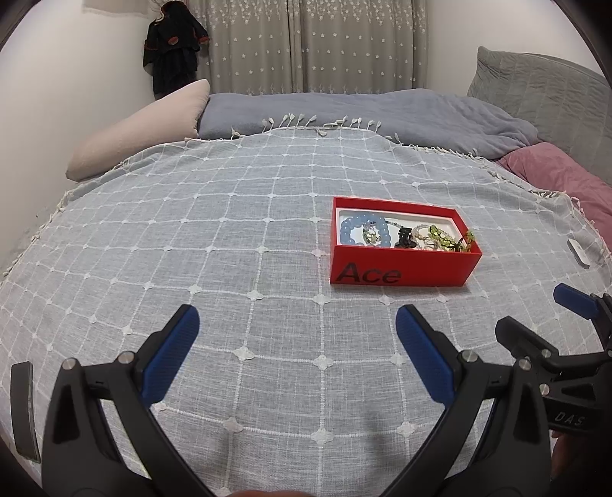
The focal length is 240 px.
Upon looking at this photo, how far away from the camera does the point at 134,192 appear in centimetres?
45.3

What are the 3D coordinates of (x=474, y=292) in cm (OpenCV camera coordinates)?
(22.8, 6.5, 23.2)

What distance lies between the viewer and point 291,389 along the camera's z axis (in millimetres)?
171

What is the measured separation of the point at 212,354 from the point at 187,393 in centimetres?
4.6

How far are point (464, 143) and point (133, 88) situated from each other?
227.3cm

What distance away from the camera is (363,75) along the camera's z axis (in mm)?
1741

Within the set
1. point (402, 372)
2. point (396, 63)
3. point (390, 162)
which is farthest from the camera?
point (396, 63)

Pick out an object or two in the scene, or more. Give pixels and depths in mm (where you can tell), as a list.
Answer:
- pale blue bead bracelet [385,234]
- black hair clip [406,236]: 247 mm
- blue-grey duvet [363,115]: 707 mm
- beige pillow [142,130]: 621 mm
- green bead bracelet [444,239]

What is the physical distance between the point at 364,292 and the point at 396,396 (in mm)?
119

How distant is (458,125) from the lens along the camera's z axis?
30.27 inches

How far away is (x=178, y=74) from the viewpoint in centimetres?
155.3

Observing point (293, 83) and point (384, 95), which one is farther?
point (293, 83)

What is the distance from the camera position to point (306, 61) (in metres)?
1.672

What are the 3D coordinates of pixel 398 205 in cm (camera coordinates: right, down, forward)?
(13.3, -4.6, 28.5)

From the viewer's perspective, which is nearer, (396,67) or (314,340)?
(314,340)

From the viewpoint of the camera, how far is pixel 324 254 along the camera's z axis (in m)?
0.294

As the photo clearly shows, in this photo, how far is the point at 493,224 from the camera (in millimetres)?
333

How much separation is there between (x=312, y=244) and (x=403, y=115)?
86.9 cm
